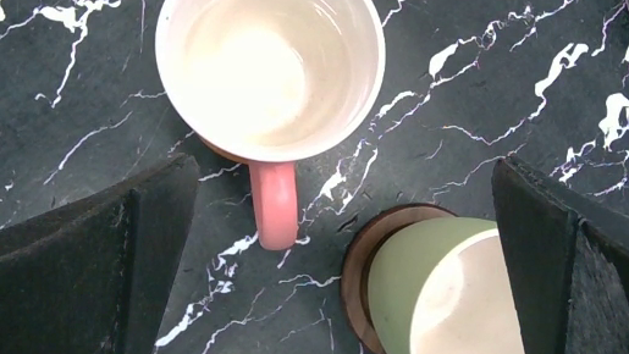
If a caption for this image read 'the green cup near (442, 311) is on the right, the pink cup near (270, 31) is on the left', would the caption contain an error?
no
When the pink cup near (270, 31) and the green cup near (442, 311) are slid together sideways, which edge of the pink cup near (270, 31) makes contact, right or left?
right
